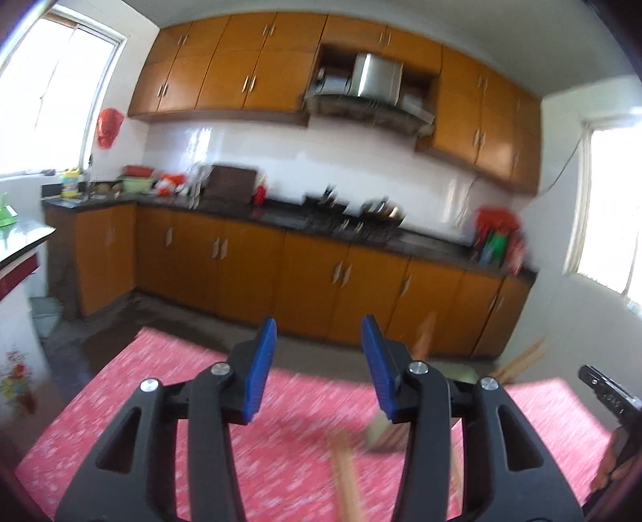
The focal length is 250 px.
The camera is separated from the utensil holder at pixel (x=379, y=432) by 0.27 meters.
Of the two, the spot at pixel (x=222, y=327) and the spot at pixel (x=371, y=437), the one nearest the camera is the spot at pixel (x=371, y=437).
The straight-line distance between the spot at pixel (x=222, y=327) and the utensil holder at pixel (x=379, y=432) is 1.47 meters.
